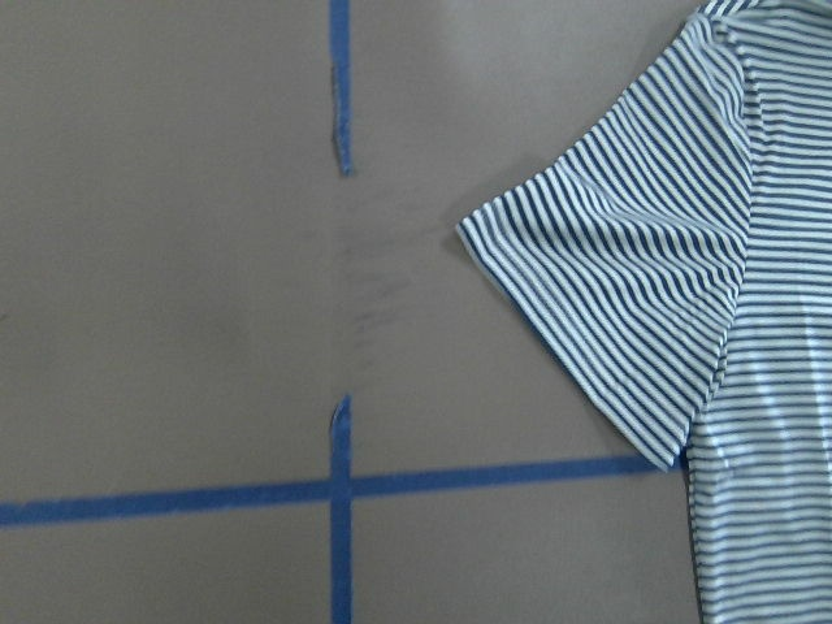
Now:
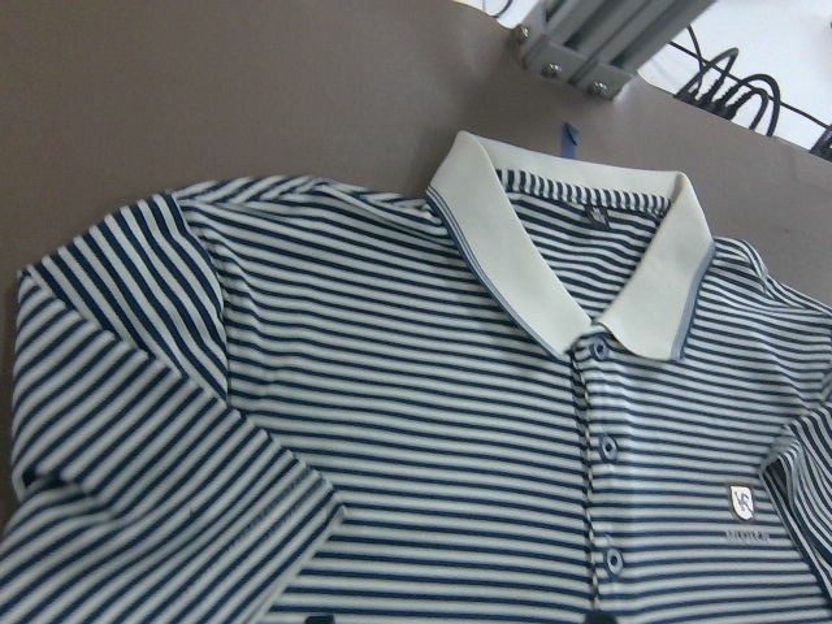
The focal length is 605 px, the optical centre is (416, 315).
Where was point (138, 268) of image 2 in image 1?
[696, 69]
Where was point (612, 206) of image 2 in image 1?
out of view
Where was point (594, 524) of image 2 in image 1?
out of view
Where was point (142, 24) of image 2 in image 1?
out of view
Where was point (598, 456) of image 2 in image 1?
out of view
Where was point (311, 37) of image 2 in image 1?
out of view
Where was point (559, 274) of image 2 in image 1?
out of view
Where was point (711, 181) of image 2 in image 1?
out of view
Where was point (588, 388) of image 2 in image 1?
out of view
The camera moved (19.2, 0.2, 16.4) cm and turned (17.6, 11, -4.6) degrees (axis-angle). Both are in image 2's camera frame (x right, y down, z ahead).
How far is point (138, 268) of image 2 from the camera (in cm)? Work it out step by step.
In image 1: (696, 69)
Lens distortion: small
Corrected for the turn = (696, 69) rotated by (-17.6, -11, 4.6) degrees = (561, 292)
Shift in x = 561 - 138 = 423 px
Pixels from centre = 561 - 416 = 145 px
Depth = (focal length * move right - pixels from centre * move ahead) / shift = (605 * 19.2 - 145 * 16.4) / 423 = (11616 - 2378) / 423 = 9238 / 423 = 21.8 cm
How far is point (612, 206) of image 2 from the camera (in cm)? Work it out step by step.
In image 1: out of view, so can't triangulate
Estimated depth ≈ 33.5 cm
